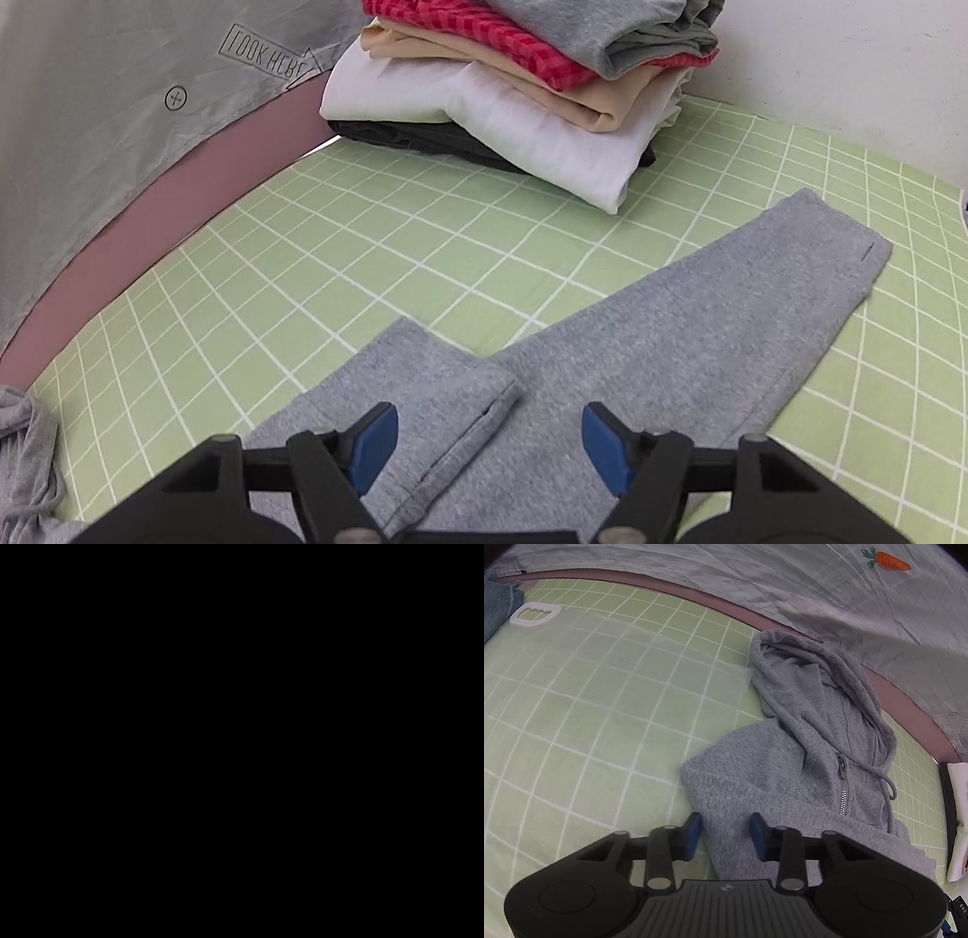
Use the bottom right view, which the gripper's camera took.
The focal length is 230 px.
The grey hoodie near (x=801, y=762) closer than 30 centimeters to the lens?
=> yes
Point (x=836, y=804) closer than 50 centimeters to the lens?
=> yes
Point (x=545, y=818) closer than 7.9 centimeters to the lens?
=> no
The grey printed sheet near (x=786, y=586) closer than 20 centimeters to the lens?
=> no
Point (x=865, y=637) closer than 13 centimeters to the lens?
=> no
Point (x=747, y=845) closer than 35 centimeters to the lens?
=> yes
